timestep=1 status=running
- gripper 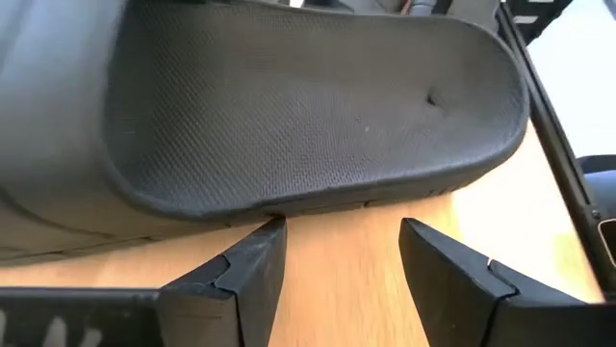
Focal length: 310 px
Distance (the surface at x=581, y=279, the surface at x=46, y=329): 370mm.
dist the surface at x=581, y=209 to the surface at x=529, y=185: 49mm.
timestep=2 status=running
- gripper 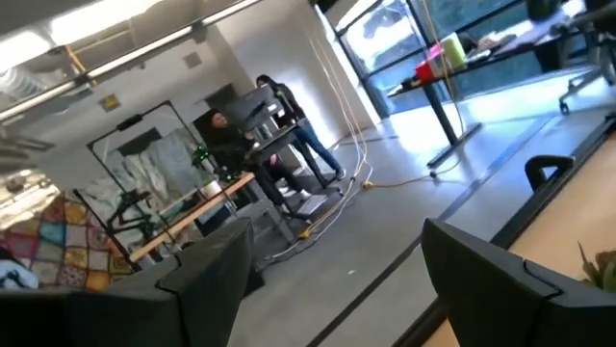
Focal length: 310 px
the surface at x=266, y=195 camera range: 3248mm.
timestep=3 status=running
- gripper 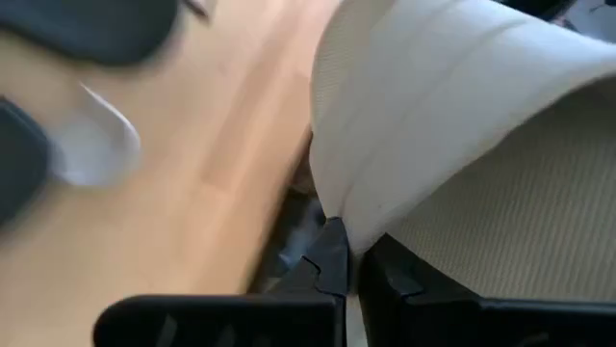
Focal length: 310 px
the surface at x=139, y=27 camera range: 329mm.
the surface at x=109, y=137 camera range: 305mm.
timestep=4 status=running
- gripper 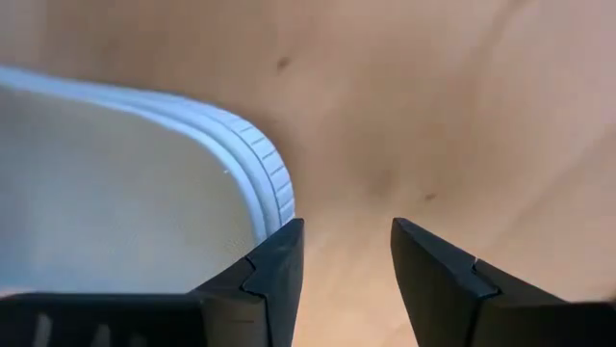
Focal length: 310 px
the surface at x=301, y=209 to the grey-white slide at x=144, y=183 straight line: 68mm.
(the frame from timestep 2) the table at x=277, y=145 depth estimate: 3255mm.
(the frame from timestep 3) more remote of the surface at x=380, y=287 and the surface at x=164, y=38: The surface at x=164, y=38.
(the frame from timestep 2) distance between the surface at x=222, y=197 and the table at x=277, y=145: 858mm.
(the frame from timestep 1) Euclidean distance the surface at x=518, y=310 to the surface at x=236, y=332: 49mm.
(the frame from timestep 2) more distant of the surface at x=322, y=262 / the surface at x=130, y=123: The surface at x=130, y=123.
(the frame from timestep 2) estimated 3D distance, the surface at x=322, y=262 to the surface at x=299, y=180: 1404mm.
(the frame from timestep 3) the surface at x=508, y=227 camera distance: 127mm.
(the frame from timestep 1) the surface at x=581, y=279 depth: 275mm.
